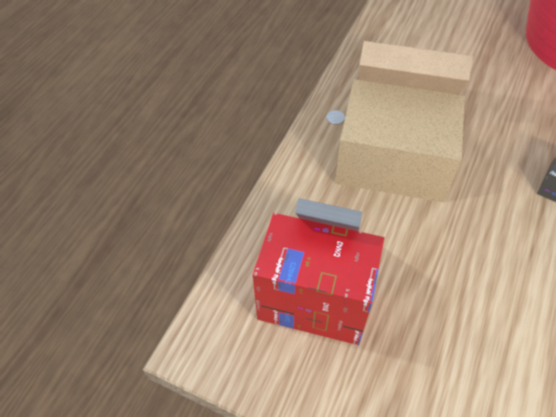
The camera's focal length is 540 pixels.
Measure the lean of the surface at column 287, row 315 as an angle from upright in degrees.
0
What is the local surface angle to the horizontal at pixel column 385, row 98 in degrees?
0
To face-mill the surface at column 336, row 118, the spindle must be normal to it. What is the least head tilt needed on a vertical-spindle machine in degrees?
0
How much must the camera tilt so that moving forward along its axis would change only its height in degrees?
35
